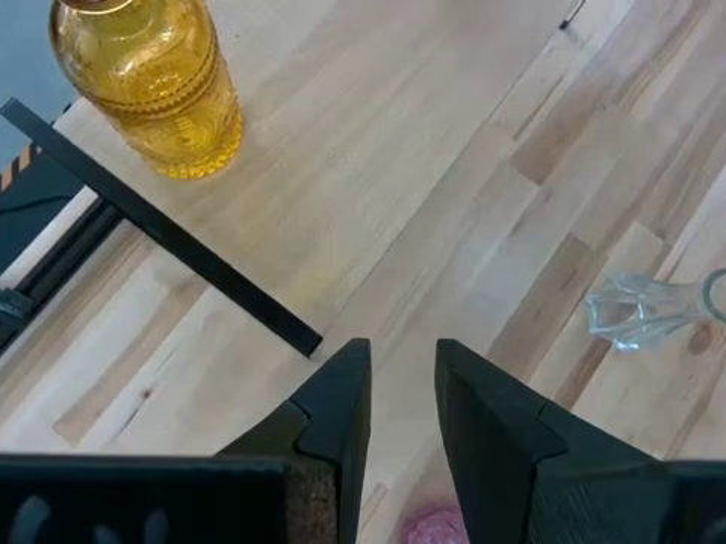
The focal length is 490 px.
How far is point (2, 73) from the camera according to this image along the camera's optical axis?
4.322 ft

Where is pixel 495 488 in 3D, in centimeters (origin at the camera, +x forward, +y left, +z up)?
(7.1, -1.9, -3.2)

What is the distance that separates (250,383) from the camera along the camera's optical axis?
405mm

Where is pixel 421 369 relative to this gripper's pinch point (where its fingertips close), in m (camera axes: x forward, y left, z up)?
(0.308, -0.039, -0.063)

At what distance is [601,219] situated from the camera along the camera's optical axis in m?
0.453

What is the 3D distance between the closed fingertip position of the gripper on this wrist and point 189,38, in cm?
16.6

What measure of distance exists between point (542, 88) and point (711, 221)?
8.07 inches

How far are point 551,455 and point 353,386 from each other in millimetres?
32

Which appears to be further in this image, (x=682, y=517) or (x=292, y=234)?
(x=292, y=234)

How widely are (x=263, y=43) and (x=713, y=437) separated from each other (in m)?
0.483

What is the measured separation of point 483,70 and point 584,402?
29.1cm

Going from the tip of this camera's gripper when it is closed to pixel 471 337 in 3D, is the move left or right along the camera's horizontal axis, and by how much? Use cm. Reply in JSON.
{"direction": "right", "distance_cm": 8.3}

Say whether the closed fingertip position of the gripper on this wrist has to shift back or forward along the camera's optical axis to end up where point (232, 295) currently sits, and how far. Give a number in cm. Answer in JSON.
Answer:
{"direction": "forward", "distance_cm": 13.0}

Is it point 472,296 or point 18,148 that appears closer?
point 472,296

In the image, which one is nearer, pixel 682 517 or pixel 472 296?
pixel 682 517

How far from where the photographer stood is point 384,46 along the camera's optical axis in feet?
1.003

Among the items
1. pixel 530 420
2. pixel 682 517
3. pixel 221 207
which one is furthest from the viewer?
pixel 221 207

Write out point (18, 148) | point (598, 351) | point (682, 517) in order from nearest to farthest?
1. point (682, 517)
2. point (598, 351)
3. point (18, 148)

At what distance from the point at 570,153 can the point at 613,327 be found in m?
0.167

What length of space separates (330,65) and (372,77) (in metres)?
0.027

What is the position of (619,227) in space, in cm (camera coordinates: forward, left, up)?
(45.3, -23.9, 4.1)

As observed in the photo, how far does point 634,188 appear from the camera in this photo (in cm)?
46.2

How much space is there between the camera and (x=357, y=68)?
302 millimetres

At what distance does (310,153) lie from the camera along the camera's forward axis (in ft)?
0.950

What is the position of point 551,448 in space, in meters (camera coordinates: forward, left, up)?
(0.061, -0.024, -0.022)

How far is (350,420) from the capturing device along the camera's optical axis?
0.068 metres

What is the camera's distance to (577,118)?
0.471 m
